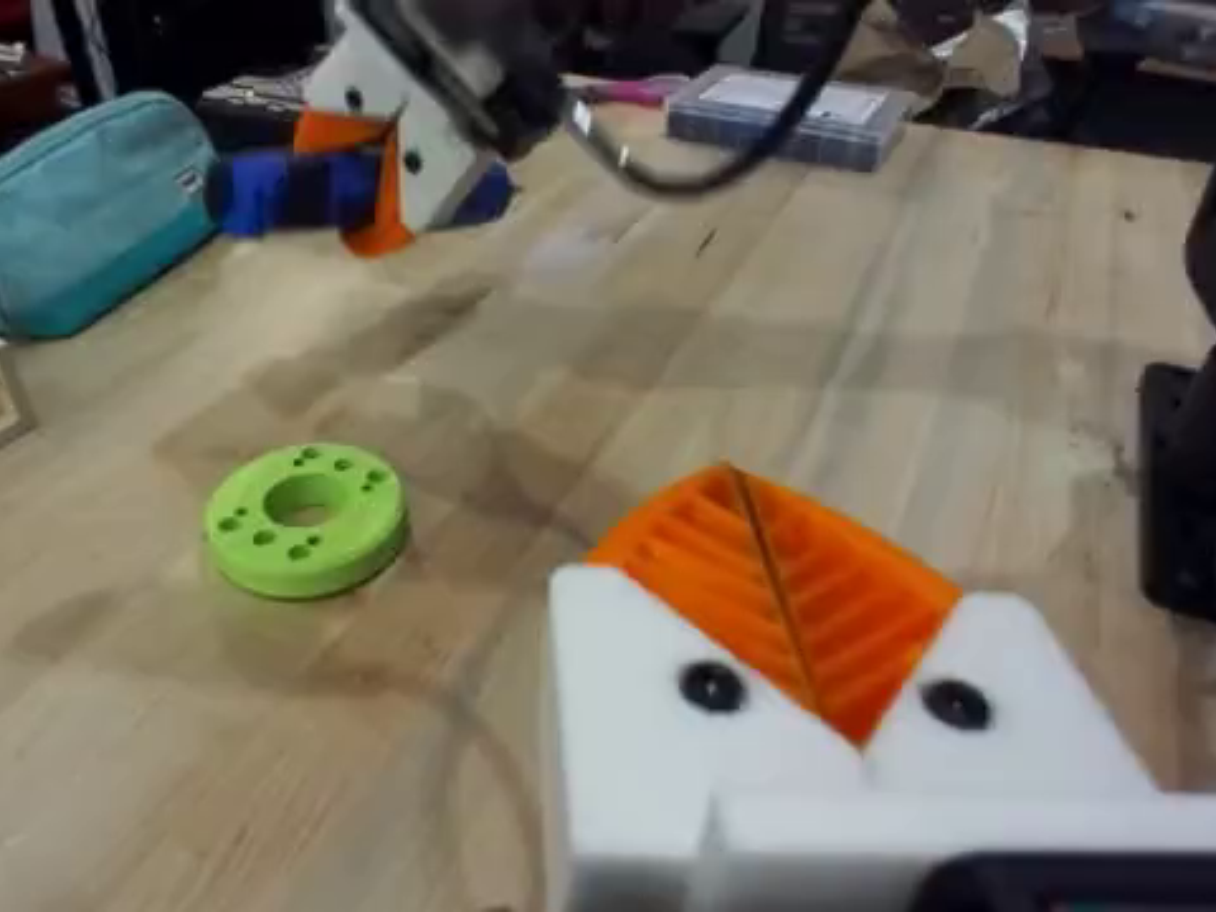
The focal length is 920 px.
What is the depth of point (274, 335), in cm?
57.2
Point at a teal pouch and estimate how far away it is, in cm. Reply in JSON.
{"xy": [69, 224], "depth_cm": 57.1}
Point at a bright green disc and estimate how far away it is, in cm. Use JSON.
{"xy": [305, 510], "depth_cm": 43.6}
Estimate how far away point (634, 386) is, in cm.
52.5
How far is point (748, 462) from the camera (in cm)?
46.8
